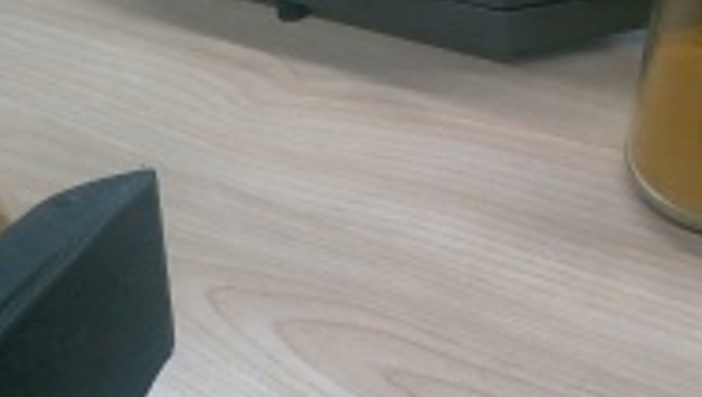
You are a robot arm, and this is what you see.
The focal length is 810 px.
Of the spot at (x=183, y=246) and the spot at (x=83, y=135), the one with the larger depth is the spot at (x=83, y=135).
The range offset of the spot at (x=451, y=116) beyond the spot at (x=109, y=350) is 0.252 m.
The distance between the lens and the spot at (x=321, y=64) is 0.385 m.
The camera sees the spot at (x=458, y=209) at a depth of 0.290 m.
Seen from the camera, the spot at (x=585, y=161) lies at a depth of 0.301 m.
